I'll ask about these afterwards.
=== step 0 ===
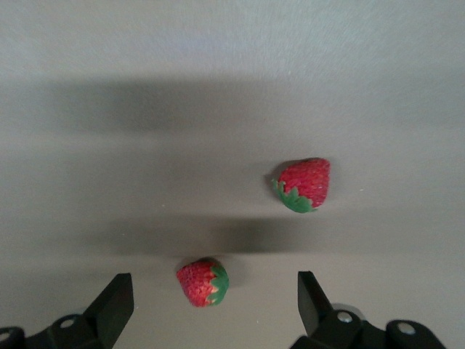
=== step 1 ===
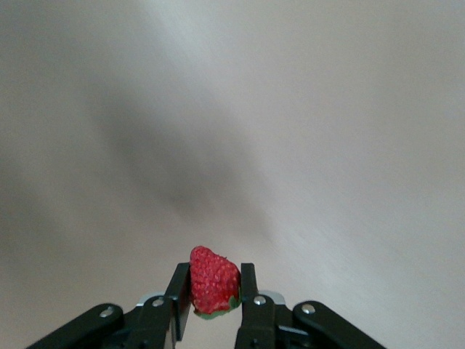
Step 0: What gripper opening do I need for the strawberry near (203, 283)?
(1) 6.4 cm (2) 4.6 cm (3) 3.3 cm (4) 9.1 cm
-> 3
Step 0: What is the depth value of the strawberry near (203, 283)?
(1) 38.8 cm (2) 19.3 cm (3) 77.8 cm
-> 2
